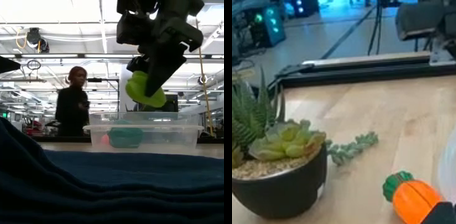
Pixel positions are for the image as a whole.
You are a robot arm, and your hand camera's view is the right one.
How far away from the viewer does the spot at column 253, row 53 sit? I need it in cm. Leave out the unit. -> 466.9
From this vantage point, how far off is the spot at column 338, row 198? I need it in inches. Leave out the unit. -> 16.5
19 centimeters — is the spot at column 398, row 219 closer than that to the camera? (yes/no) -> no
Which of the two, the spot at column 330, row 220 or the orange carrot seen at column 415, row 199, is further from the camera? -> spot at column 330, row 220
